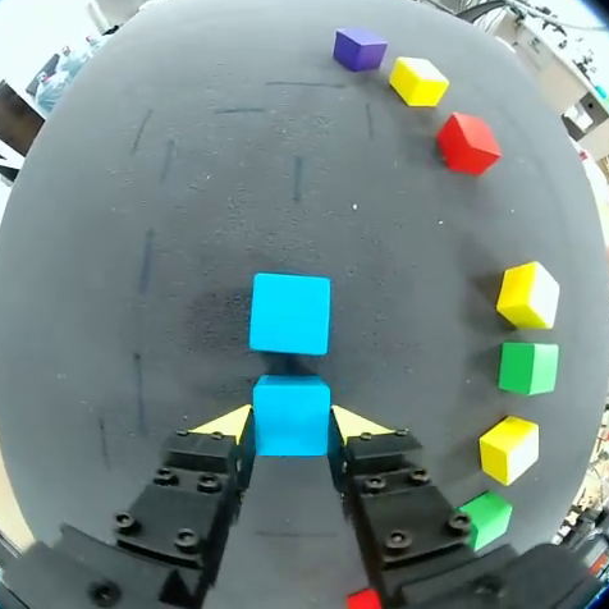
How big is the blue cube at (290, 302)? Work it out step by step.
Physical size ~ 2.9 cm
Edges: (287, 352), (293, 275)
Size in the image = sqrt((293 - 287)**2 + (352 - 275)**2) = 77 px
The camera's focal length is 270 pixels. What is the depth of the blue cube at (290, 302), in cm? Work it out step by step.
Depth = focal length * physical size / size in the image = 270 * 2.9 / 77 = 10.2 cm
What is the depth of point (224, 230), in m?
0.136
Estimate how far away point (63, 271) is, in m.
0.134
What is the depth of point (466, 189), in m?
0.140
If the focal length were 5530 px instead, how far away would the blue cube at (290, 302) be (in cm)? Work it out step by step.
Depth = focal length * physical size / size in the image = 5530 * 2.9 / 77 = 208.3 cm
